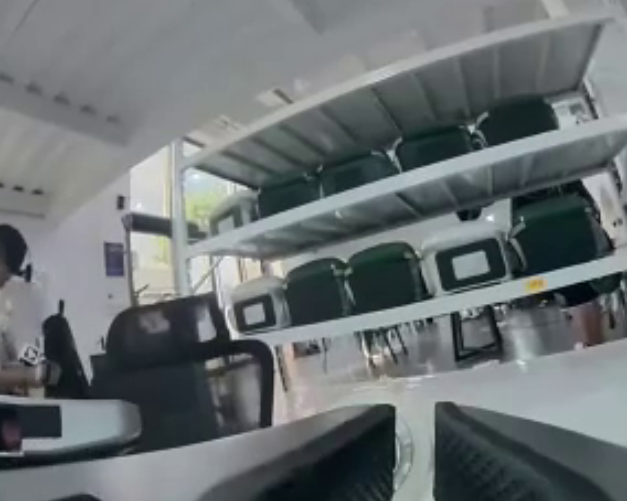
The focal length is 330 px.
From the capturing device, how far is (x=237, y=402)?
2.896 feet

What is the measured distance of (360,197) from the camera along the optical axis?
1178mm

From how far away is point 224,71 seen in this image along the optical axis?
2499 mm

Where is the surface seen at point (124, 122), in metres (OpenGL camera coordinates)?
(-1.781, 1.140, -2.955)

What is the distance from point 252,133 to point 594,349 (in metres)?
1.963

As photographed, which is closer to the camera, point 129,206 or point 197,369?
point 197,369

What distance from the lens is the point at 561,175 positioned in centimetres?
130.8

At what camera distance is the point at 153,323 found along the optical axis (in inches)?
38.16

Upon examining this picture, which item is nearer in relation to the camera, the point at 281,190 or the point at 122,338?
the point at 122,338

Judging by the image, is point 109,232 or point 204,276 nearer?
point 109,232

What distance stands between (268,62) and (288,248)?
59.77 inches

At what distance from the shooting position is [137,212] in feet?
17.842

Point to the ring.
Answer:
(407, 449)

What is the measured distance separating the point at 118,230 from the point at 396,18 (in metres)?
4.799

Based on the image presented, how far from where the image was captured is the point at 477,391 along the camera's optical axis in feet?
4.116

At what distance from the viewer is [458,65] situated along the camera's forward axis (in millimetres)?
1134

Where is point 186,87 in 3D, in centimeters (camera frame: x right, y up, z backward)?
(-108.2, 130.2, -262.3)

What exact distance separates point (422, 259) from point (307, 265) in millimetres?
509
